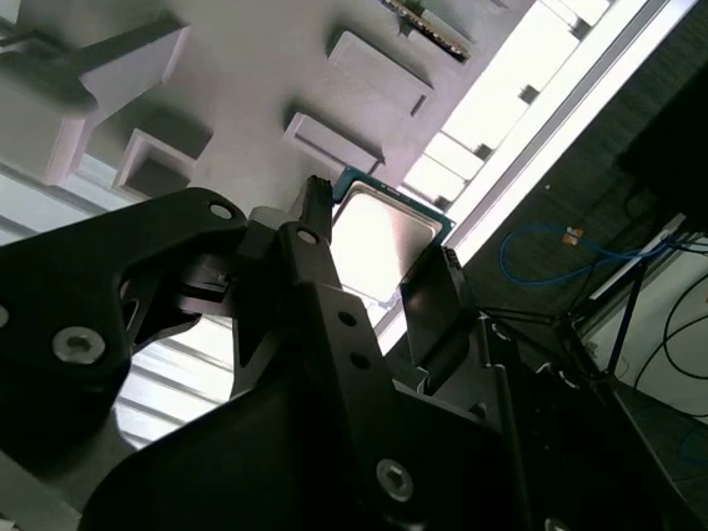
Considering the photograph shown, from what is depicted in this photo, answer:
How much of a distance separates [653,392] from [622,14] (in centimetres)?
145.9

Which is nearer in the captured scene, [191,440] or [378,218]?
[191,440]

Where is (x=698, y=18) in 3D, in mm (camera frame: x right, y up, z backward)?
(717, 514, -1041)

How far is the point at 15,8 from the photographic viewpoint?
248 mm

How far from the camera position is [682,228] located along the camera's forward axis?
1.018 meters

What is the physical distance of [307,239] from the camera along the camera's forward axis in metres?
0.115

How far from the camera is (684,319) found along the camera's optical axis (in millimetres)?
1271

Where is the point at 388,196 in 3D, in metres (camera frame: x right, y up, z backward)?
(0.010, 0.019, -0.140)

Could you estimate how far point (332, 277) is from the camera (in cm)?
10.2

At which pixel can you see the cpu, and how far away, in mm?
(381, 228), 146 mm

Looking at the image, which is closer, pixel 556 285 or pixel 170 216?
pixel 170 216

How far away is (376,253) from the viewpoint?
0.499 ft

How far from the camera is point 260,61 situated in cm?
26.0

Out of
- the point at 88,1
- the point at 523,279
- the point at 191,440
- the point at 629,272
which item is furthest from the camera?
the point at 523,279

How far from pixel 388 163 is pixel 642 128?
1125 mm

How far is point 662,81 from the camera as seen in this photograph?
3.640 feet

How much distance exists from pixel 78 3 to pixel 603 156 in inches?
48.15

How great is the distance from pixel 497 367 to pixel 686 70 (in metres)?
1.297
